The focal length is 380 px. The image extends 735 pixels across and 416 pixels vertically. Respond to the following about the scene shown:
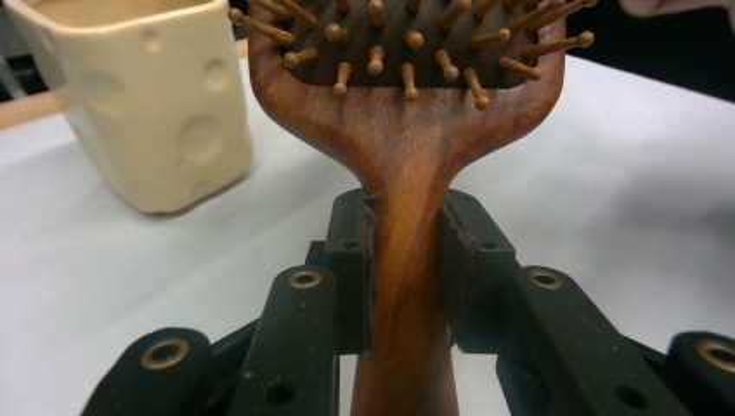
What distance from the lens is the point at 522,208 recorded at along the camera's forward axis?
0.252 meters

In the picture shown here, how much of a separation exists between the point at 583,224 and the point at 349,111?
21.8 cm

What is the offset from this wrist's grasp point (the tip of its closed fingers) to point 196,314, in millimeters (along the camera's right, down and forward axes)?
(-94, 45, 72)

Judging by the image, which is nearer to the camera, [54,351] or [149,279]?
[54,351]

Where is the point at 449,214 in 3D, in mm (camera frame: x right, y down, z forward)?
(18, 1, 84)

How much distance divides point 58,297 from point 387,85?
20.5cm

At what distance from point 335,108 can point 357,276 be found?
3.8cm

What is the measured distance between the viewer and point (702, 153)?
0.312 metres

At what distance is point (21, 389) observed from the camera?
0.157 m

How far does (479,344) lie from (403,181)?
37mm

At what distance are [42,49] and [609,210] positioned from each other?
334 millimetres

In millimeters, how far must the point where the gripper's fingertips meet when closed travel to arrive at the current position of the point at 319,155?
185

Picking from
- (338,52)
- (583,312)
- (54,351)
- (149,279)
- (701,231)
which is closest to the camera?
(583,312)

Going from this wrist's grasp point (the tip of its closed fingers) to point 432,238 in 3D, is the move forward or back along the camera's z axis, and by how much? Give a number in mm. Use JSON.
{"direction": "back", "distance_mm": 28}

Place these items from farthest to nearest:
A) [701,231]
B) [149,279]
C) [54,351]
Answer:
1. [701,231]
2. [149,279]
3. [54,351]

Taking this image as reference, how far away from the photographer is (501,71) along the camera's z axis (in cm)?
8.7

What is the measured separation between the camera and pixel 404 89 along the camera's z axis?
0.081 metres

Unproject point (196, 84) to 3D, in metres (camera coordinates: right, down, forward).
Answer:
(-0.089, -0.065, 0.195)

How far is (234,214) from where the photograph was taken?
237 millimetres

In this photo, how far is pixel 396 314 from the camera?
0.083 meters

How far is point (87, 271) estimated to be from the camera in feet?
0.656

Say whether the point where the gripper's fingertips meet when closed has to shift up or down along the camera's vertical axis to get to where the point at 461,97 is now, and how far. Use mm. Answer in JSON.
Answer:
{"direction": "up", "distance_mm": 32}

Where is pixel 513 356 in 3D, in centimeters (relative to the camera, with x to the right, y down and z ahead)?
(2.6, 2.6, 6.6)

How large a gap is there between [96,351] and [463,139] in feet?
0.610

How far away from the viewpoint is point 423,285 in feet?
0.277

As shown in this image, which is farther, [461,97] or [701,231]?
[701,231]

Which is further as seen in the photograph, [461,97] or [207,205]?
[207,205]
